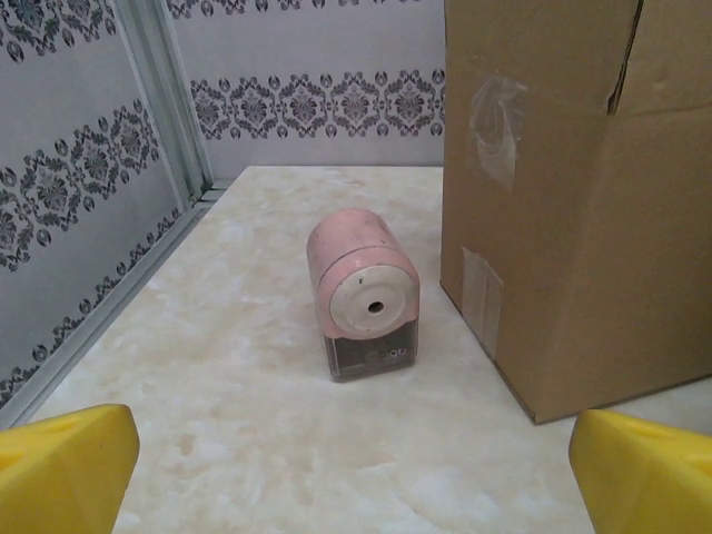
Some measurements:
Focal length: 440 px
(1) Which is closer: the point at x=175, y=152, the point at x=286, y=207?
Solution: The point at x=286, y=207
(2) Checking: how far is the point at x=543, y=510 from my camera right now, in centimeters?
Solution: Roughly 20.3 centimeters
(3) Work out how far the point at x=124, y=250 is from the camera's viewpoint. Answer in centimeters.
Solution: Roughly 46.7 centimeters
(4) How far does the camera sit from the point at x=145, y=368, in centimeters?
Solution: Roughly 29.4 centimeters
